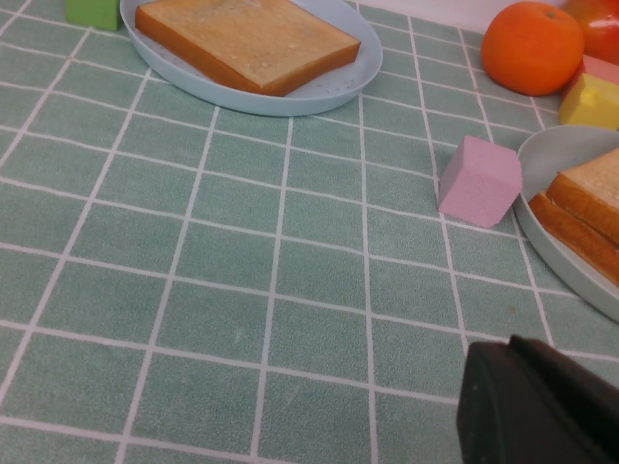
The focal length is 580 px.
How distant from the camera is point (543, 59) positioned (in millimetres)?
449

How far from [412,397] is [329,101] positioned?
207mm

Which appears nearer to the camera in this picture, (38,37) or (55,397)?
(55,397)

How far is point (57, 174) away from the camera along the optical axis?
0.945 ft

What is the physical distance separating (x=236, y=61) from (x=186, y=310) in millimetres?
181

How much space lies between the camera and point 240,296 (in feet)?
0.864

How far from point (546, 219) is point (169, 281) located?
8.81 inches

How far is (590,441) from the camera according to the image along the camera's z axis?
8.8cm

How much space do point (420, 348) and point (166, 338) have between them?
11.5 centimetres

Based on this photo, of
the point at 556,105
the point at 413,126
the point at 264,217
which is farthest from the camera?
the point at 556,105

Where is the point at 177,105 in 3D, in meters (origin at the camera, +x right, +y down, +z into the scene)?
(-0.081, -0.078, 0.357)

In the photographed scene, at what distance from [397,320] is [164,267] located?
4.42 inches

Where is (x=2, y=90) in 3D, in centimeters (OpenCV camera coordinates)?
(-17.4, -8.0, 32.4)

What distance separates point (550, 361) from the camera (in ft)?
0.350

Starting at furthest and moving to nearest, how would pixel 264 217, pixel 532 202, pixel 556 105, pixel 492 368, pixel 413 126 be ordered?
pixel 556 105 > pixel 413 126 > pixel 532 202 > pixel 264 217 > pixel 492 368

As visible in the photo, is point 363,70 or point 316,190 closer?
point 316,190

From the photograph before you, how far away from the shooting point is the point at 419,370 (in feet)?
0.857

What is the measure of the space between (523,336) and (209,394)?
0.160 metres

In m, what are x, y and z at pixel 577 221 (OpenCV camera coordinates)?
(0.152, -0.006, 0.341)

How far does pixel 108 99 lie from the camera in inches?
13.52

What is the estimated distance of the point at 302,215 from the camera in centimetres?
31.5

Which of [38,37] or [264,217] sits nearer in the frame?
[264,217]

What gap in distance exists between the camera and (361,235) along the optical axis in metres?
0.316
